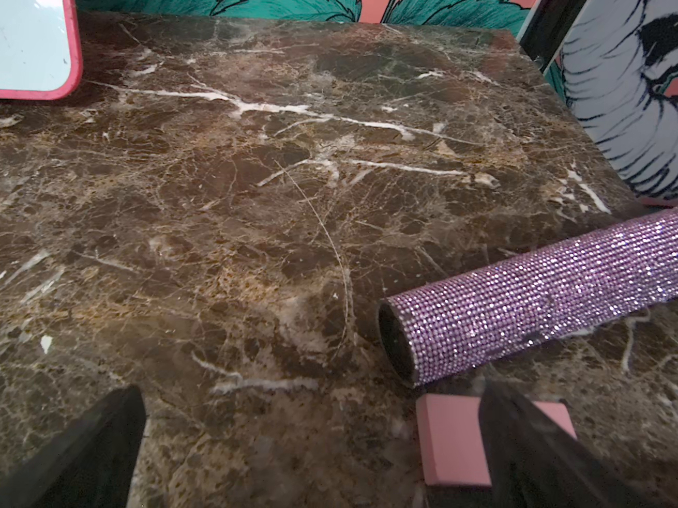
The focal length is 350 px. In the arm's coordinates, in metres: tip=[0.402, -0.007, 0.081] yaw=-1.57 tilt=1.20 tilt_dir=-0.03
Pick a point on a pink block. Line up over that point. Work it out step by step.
Pink block: at (447, 438)
Spot straight below the gripper: (295, 456)
Error right in the image ≈ 0.060 m
Error up in the image ≈ 0.004 m
Image right, in the arm's axes = (cos(yaw), sin(yaw)) = (cos(-1.57), sin(-1.57)) = (0.001, -1.000)
Image up, in the arm's axes = (-sin(yaw), cos(yaw)) = (1.000, 0.001)
Move = error right × image right + error up × image up = 0.060 × (0.001, -1.000) + 0.004 × (1.000, 0.001) = (0.004, -0.060) m
New position = tip + move = (0.402, -0.007) + (0.004, -0.060) = (0.406, -0.067) m
Distance to move = √(0.004² + (-0.060)²) = 0.060 m
Lined up before moving (within 0.02 m)? 0.060 ≥ 0.02, so no
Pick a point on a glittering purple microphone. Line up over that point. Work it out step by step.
Glittering purple microphone: at (567, 287)
Spot straight below the gripper: (295, 456)
Error right in the image ≈ 0.122 m
Error up in the image ≈ 0.057 m
Image right, in the arm's axes = (cos(yaw), sin(yaw)) = (cos(-1.57), sin(-1.57)) = (0.001, -1.000)
Image up, in the arm's axes = (-sin(yaw), cos(yaw)) = (1.000, 0.001)
Move = error right × image right + error up × image up = 0.122 × (0.001, -1.000) + 0.057 × (1.000, 0.001) = (0.057, -0.122) m
New position = tip + move = (0.402, -0.007) + (0.057, -0.122) = (0.459, -0.129) m
Distance to move = √(0.057² + (-0.122)²) = 0.135 m
Lined up before moving (within 0.02 m)? 0.135 ≥ 0.02, so no
